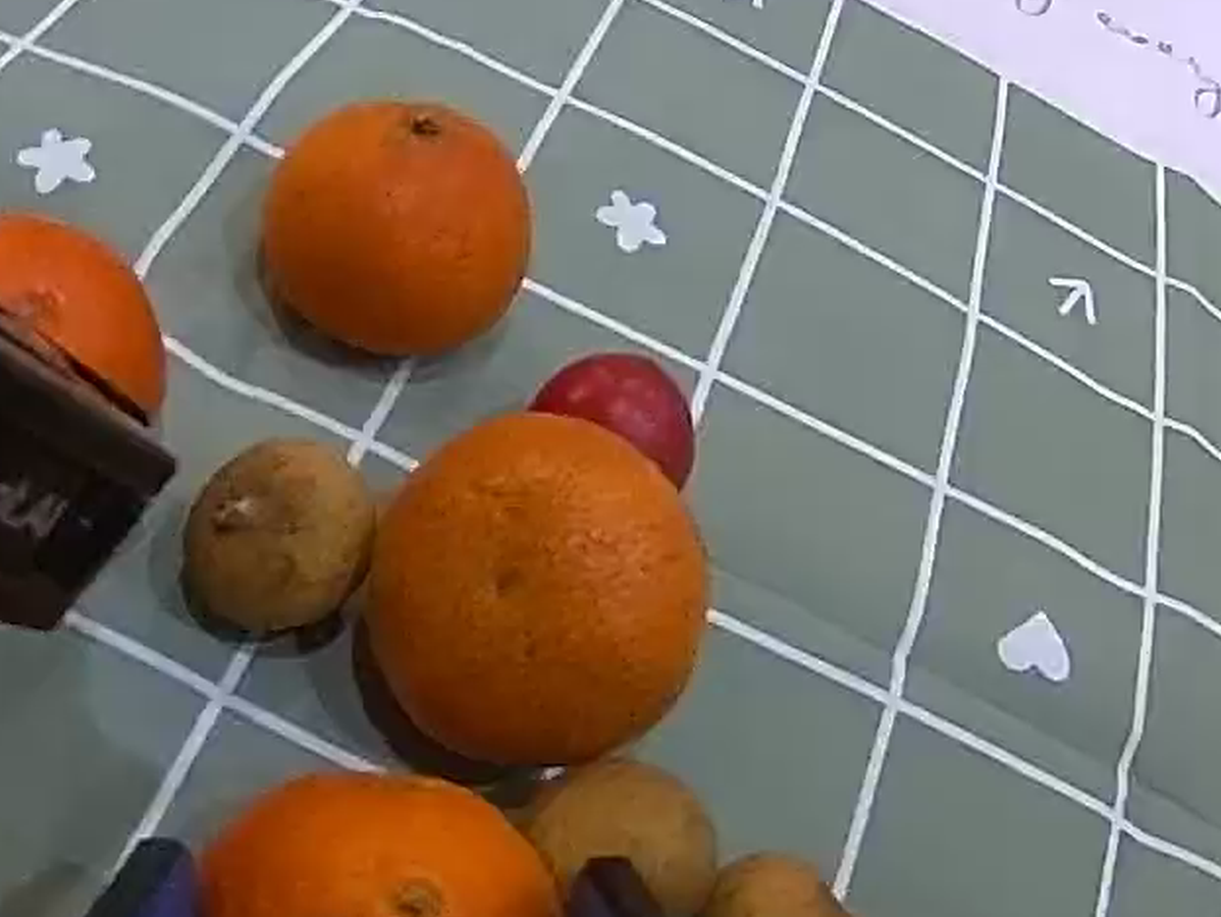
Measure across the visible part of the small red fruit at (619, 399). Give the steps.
True span ≈ 2.3 cm
Endpoints: (563, 369), (694, 439)
Span in the image = sqrt((694 - 563)^2 + (439 - 369)^2) = 149 px
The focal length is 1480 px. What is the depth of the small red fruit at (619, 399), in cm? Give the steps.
Distance = focal length * true span / span in the image = 1480 * 2.3 / 149 = 22.8 cm
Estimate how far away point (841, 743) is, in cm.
22.4
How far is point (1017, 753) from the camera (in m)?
0.230
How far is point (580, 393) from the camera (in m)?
0.218
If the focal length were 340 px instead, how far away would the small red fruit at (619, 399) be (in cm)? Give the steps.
Distance = focal length * true span / span in the image = 340 * 2.3 / 149 = 5.2 cm
